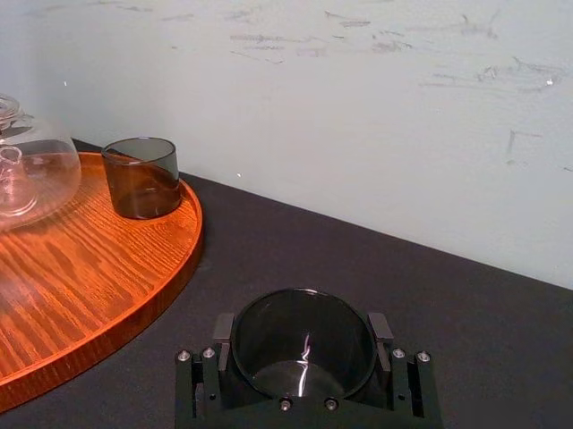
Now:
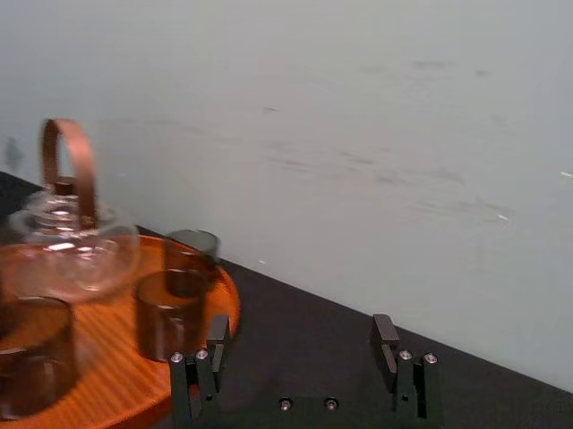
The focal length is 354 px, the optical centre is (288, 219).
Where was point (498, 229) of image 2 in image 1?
[542, 101]
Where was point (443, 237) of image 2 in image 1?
[463, 121]
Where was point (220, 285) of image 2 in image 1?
[184, 204]
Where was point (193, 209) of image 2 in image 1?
[152, 118]
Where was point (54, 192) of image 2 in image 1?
out of view
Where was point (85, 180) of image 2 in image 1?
out of view
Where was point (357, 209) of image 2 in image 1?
[349, 94]
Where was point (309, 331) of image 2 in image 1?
[292, 251]
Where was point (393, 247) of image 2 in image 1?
[396, 141]
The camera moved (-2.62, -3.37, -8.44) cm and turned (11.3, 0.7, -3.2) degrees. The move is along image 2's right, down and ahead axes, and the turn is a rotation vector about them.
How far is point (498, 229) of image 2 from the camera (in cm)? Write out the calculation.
Match in image 1: (542, 101)
Lens distortion: small
Without the rotation = (542, 101) rotated by (-11.3, -0.7, 3.2) degrees = (530, 189)
Shift in y = 189 - 229 = -40 px
Pixels from centre = 189 - 219 = -30 px
Depth = (focal length × move down - pixels from centre × move ahead) / shift = (354 × (-3.37) - (-30) × (-8.44)) / (-40) = (-1192.98 - 253.2) / (-40) = -1446.18 / (-40) = 36.2 cm
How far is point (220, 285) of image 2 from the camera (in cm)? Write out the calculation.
Match in image 1: (184, 204)
Lens distortion: small
Without the rotation = (184, 204) rotated by (-11.3, -0.7, 3.2) degrees = (177, 268)
Shift in x = 177 - 220 = -43 px
Pixels from centre = 177 - 288 = -111 px
Depth = (focal length × move right - pixels from centre × move ahead) / shift = (354 × (-2.62) - (-111) × (-8.44)) / (-43) = (-927.48 - 936.84) / (-43) = -1864.32 / (-43) = 43.4 cm
